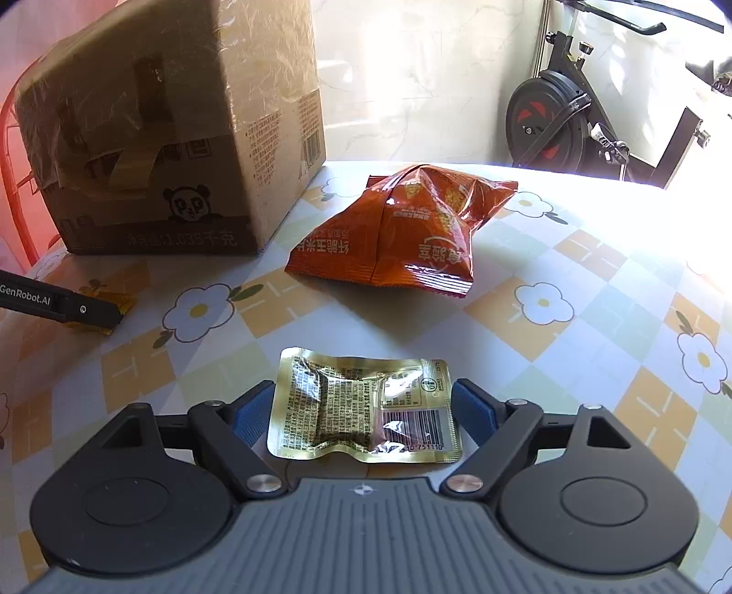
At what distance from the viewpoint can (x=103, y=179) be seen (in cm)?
22.0

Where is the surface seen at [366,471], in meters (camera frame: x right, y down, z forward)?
(0.002, 0.068, 0.124)

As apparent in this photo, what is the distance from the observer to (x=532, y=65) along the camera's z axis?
1.185 metres

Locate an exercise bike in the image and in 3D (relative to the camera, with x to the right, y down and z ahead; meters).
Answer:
[571, 115], at (0.732, -0.651, 0.898)

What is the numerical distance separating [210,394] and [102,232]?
0.777ft

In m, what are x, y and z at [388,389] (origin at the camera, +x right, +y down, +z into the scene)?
(0.011, 0.038, 0.143)

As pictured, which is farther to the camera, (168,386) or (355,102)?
(355,102)

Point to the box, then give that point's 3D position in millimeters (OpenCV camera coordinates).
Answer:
(173, 128), at (-129, -119, 186)

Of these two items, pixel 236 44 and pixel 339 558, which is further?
pixel 236 44

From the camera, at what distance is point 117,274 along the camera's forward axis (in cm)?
26.4

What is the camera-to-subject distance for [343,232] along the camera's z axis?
21.6 centimetres

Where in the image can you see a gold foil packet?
[363,406]

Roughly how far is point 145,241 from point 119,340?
0.351 ft

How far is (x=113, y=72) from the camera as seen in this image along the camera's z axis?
0.501 feet

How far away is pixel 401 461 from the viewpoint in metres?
0.122

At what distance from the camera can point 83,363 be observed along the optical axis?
186mm

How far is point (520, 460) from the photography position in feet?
0.225

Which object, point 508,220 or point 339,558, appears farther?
point 508,220

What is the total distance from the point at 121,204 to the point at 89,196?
47 mm

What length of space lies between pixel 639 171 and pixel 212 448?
3.986 ft

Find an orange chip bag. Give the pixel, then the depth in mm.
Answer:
(398, 229), 193 mm
